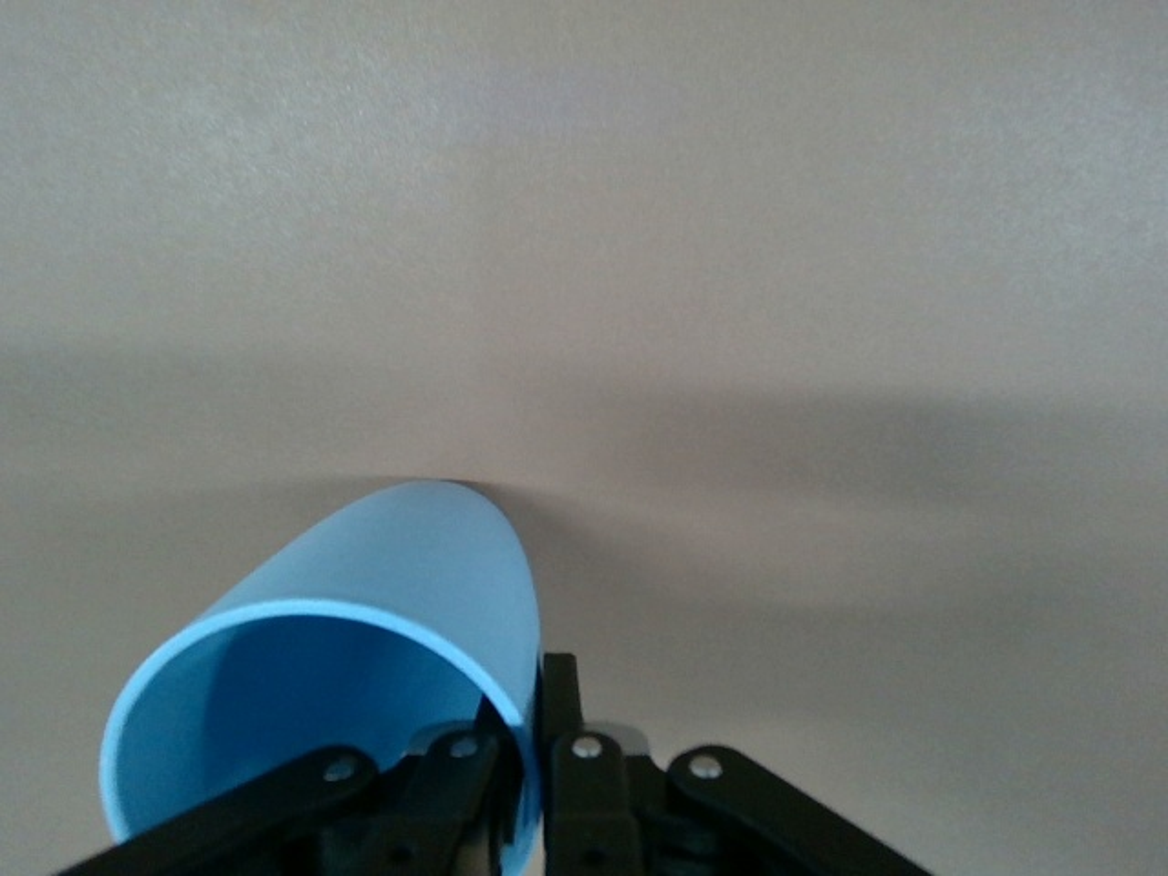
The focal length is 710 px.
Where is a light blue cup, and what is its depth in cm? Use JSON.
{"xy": [391, 661], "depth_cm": 20.6}
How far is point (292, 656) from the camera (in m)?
0.183
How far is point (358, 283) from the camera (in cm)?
20.6
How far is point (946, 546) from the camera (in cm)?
22.0
